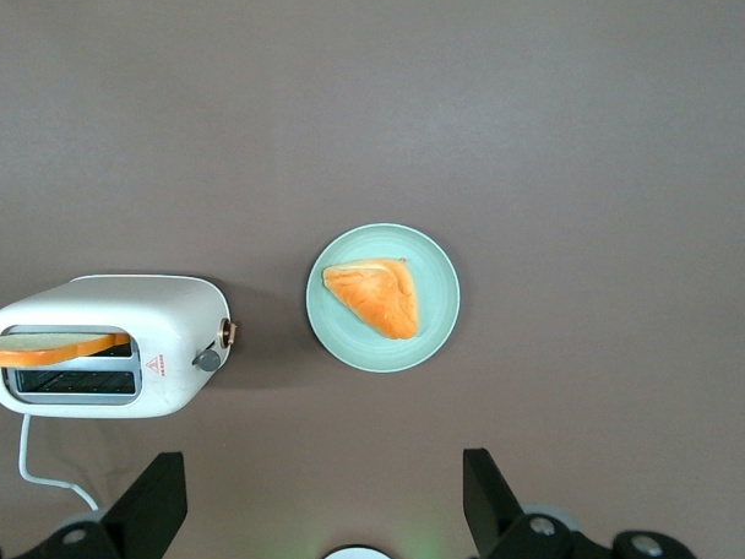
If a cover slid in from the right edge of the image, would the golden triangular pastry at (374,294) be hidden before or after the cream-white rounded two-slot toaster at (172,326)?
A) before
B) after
A) before
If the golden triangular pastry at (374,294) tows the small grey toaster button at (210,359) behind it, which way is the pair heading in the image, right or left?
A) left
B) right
B) right
